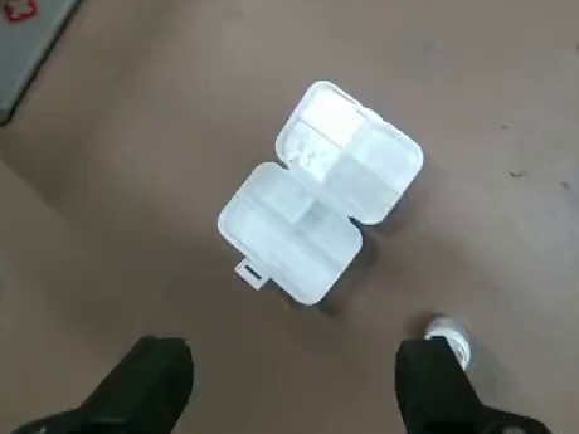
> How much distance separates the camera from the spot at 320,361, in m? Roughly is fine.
Approx. 0.41m.
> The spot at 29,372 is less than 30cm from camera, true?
Nope.
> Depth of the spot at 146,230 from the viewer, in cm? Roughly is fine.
Approx. 46cm.
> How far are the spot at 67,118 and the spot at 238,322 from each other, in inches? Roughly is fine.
Approx. 10in.
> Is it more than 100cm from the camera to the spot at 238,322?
Nope.
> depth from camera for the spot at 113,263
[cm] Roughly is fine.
Approx. 47cm.
